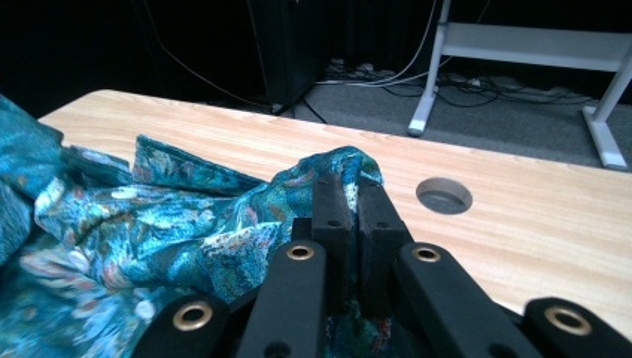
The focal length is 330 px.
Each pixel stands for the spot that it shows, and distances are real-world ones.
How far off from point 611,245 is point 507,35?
4.891 feet

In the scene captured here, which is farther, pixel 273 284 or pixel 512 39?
pixel 512 39

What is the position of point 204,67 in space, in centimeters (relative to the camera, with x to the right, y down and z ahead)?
(-50.1, -50.4, 146.8)

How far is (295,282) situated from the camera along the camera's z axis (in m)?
0.060

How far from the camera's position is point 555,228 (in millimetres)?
264

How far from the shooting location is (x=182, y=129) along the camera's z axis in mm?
420

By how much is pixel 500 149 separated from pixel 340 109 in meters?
0.751

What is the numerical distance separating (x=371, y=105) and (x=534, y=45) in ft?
2.443

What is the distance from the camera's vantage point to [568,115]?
59.10 inches

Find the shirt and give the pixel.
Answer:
[333, 163]

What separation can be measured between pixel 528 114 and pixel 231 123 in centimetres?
159.3

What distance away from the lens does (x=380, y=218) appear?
81 millimetres

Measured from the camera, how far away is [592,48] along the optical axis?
1.335 metres

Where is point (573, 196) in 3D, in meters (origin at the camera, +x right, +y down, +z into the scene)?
(0.233, 0.016, 0.290)

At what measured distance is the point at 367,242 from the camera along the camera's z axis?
0.253 feet

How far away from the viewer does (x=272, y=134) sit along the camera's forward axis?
0.395 m

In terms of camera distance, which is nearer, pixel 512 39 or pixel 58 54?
pixel 58 54

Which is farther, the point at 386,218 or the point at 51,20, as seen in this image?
the point at 51,20
